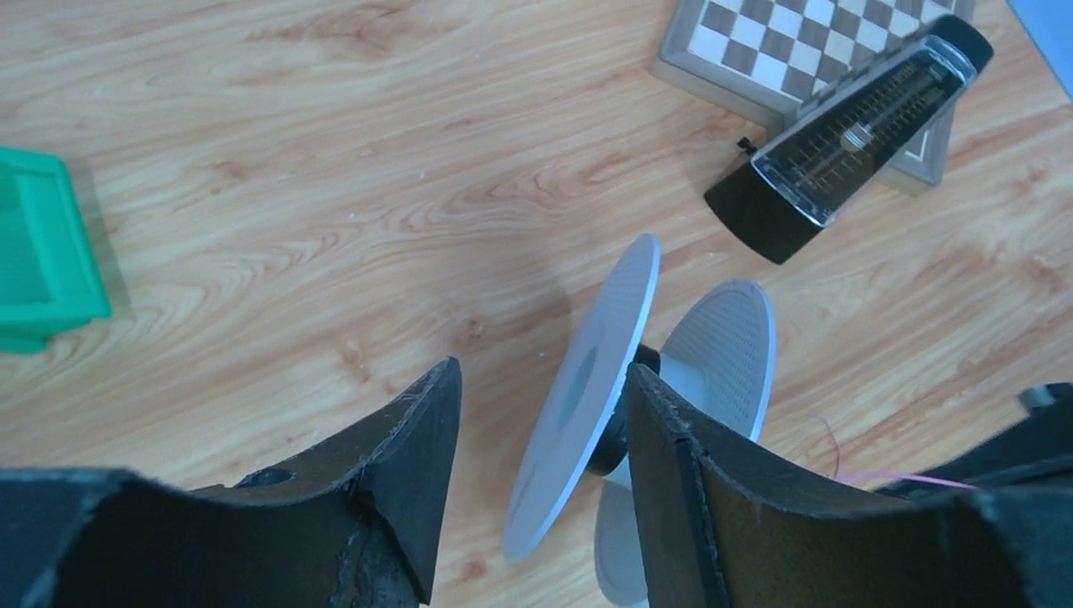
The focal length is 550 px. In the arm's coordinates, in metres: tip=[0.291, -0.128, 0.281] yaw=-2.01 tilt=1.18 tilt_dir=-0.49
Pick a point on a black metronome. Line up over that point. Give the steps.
Black metronome: at (840, 138)
Where the gripper would land: (489, 434)
Offset right in the picture ≈ 0.220 m
Offset up in the picture ≈ 0.191 m
Picture right, in the arm's axes = (cos(yaw), sin(yaw)) = (cos(-2.01), sin(-2.01)) = (-0.425, -0.905)
Picture up, in the arm's axes = (-sin(yaw), cos(yaw)) = (0.905, -0.425)
Move = offset right × picture right + offset up × picture up = 0.220 × (-0.425, -0.905) + 0.191 × (0.905, -0.425) = (0.079, -0.280) m
Target = tip + move = (0.291, -0.128) + (0.079, -0.280) = (0.370, -0.408) m
Length of the move = √(0.079² + (-0.280)²) = 0.291 m
Lined up before moving (within 0.02 m)? 0.291 ≥ 0.02, so no
